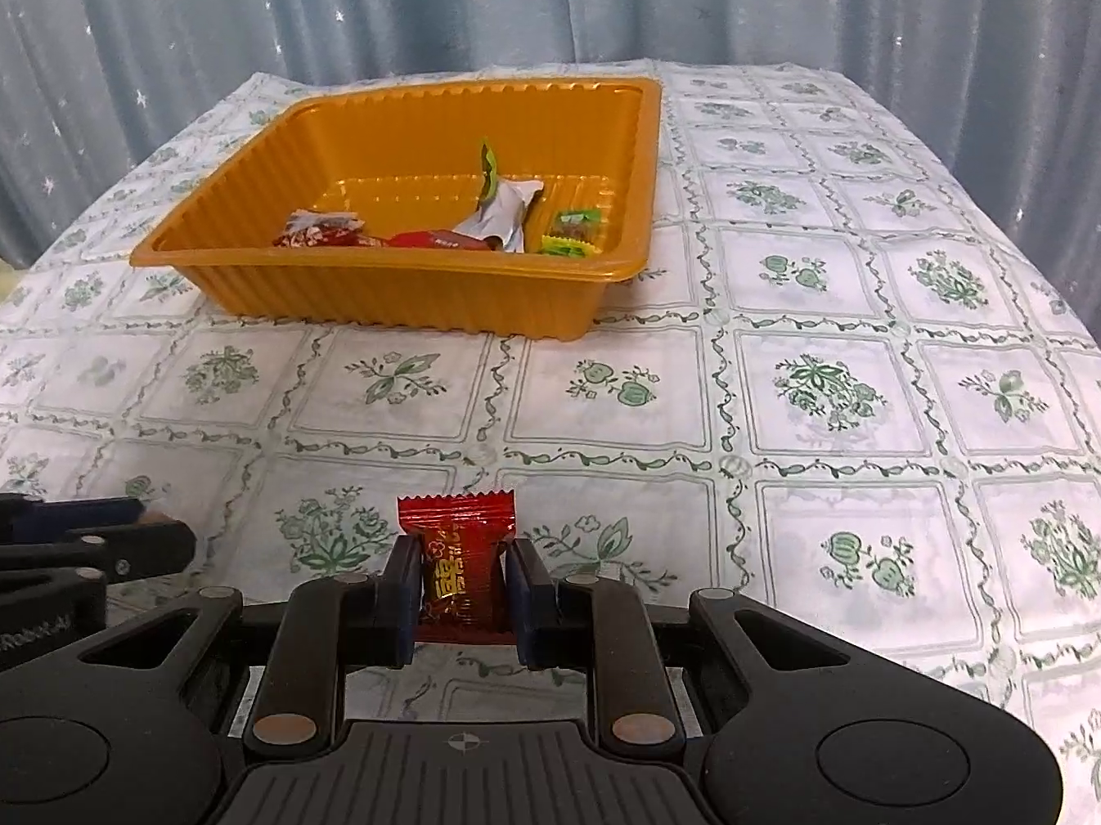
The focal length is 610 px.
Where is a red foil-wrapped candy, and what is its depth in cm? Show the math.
Position in the image: (460, 568)
Edge pixels: (455, 494), (465, 640)
Apparent size = sqrt((465 - 455)^2 + (640 - 494)^2) = 146 px
True size: about 3.6 cm
Distance = focal length * true size / apparent size = 610 * 3.6 / 146 = 15.0 cm
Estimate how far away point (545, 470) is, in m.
0.23
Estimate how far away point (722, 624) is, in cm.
7.7
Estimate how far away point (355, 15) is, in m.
0.68
